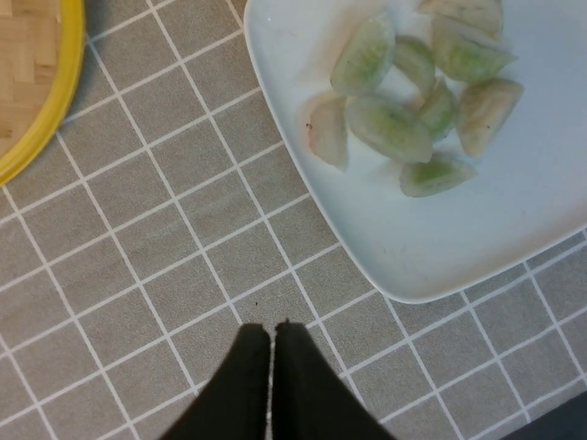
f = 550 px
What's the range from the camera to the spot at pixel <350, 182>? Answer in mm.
372 millimetres
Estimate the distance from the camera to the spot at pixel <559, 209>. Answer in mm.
388 millimetres
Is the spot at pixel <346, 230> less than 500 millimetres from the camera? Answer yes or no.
yes
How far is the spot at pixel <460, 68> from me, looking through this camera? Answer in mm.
369 millimetres
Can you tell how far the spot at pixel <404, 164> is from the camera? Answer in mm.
372 millimetres
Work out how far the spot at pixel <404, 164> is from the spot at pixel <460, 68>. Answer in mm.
71 millimetres
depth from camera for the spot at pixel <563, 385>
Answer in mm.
391 millimetres
